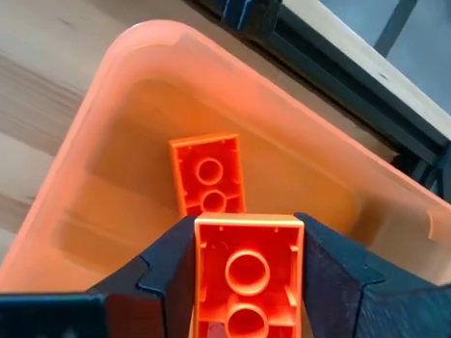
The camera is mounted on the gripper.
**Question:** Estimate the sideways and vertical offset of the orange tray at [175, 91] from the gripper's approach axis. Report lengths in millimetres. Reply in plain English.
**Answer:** The alignment correction needed for the orange tray at [175, 91] in the gripper's frame is 31mm to the left and 39mm up.

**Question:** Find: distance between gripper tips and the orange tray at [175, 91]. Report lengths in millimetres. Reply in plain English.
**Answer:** Straight-line range from the fingertips to the orange tray at [175, 91]: 85mm.

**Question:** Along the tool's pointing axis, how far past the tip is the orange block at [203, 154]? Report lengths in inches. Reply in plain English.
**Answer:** The remaining forward travel before the fingers are even with the orange block at [203, 154] is 1.9in.

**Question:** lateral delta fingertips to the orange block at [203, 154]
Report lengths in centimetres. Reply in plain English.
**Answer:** The left/right displacement of the orange block at [203, 154] relative to the tool tip is 1.6cm to the left.

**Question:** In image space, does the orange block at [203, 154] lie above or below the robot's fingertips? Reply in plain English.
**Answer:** In the photo, the orange block at [203, 154] is above the robot's fingertips.

